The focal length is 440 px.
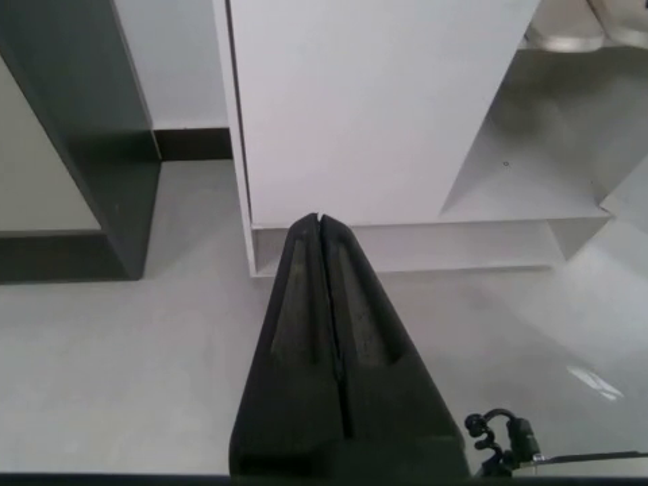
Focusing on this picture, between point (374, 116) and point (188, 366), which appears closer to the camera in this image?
point (374, 116)

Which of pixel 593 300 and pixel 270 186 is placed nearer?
pixel 270 186

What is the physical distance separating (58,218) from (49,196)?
0.114 feet

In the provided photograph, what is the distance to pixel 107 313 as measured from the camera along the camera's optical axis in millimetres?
522

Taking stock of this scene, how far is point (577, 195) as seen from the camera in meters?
0.523

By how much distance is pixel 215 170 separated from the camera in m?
0.649

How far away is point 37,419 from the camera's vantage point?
1.487ft

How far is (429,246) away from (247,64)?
36.1cm

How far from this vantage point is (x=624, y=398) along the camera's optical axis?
526 millimetres

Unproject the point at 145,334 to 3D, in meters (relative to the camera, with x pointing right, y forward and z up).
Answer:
(-0.216, 0.514, -0.110)

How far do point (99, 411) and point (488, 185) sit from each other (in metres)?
0.506

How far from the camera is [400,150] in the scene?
1.307 feet

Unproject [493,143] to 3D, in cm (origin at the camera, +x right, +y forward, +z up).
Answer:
(20.5, 55.9, 12.1)

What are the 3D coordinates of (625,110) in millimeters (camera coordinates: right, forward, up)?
(310, 484, 137)

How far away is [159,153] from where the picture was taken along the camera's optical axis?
644mm

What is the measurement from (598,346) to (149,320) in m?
0.544

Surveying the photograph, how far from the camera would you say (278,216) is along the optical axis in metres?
0.458

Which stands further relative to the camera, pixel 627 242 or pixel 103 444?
pixel 627 242

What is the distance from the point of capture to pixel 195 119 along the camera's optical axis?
2.020ft

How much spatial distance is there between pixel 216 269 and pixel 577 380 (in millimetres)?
450

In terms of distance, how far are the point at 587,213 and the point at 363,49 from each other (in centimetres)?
34.4
